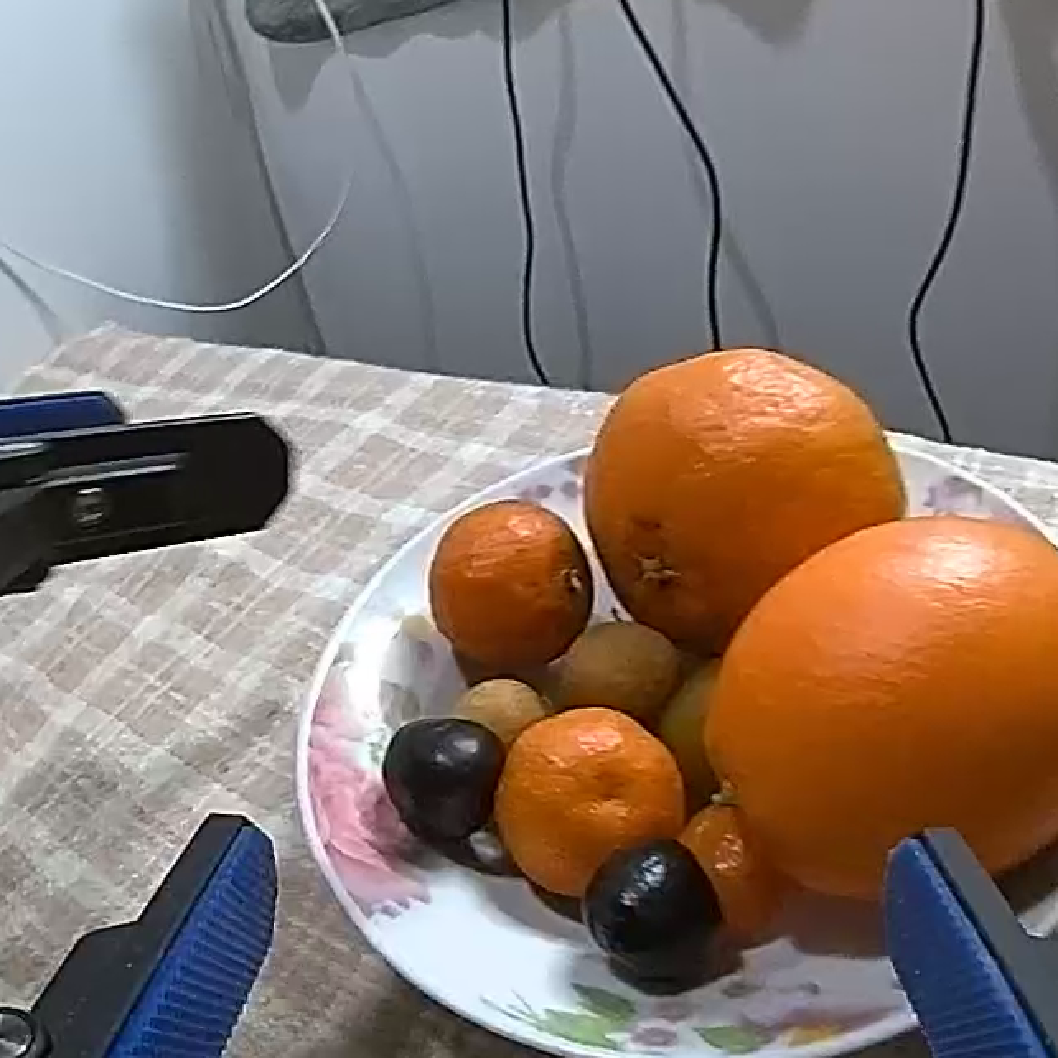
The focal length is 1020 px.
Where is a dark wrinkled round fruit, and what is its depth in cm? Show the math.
Location: (651, 912)
Edge pixels: (600, 947), (715, 890)
Apparent size = √((715 − 600)² + (947 − 890)²) = 128 px
Physical size ≈ 2.2 cm
Distance = focal length × physical size / apparent size = 1020 × 2.2 / 128 = 17.5 cm
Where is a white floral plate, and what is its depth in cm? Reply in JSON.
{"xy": [486, 948], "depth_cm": 17.7}
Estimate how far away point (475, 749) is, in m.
0.198
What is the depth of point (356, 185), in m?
0.590
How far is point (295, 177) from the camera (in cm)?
60.9
